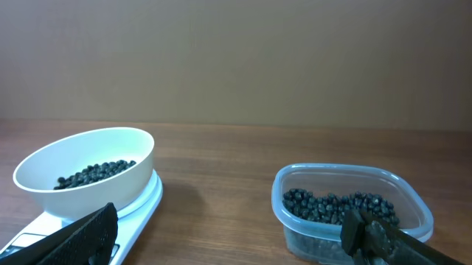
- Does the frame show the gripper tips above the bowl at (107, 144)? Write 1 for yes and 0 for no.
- 0.
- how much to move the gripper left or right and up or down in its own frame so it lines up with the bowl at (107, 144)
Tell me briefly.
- Move 21.2 cm to the left and 11.3 cm down.
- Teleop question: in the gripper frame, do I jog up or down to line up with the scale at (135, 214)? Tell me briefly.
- The gripper should go down.
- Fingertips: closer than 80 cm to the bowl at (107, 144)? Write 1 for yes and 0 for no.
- 1
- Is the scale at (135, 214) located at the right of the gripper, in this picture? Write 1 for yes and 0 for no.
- 0
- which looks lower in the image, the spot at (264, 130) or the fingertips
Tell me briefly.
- The fingertips are lower in the image.
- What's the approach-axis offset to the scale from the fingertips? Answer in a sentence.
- The gripper's remaining advance to be level with the scale is 17.8 cm.
